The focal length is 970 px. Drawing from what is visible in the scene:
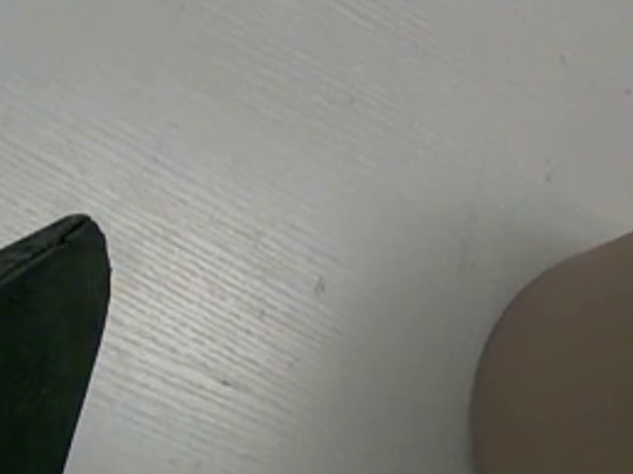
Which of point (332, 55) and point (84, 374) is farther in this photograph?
point (332, 55)

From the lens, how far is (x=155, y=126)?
0.380 metres

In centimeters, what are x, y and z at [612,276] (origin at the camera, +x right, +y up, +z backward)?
(10.4, -1.4, -33.4)

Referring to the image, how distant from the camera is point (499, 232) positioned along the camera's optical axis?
0.416 meters

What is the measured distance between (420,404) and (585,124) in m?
0.153

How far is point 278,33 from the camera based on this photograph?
0.403 m

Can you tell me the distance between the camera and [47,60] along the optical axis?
1.221 feet

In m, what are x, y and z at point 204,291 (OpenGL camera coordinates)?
(-0.041, -0.020, -0.374)

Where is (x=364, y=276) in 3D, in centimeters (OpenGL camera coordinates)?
(2.0, -1.5, -39.4)

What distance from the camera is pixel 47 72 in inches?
14.62

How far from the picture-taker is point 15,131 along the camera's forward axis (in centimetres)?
36.4

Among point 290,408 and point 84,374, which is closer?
point 84,374

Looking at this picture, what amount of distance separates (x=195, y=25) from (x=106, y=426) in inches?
6.21

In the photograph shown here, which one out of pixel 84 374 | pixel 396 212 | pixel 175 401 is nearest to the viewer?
pixel 84 374

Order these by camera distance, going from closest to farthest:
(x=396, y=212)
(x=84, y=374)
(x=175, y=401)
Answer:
(x=84, y=374), (x=175, y=401), (x=396, y=212)

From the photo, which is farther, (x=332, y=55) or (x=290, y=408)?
(x=332, y=55)

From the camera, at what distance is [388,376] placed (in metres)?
0.389

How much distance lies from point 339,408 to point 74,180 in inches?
5.21

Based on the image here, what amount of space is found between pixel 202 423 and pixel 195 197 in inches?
3.31

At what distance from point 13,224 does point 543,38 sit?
24.8 cm

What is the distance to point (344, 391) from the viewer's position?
38.3cm

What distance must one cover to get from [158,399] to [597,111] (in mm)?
237

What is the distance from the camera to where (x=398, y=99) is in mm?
413
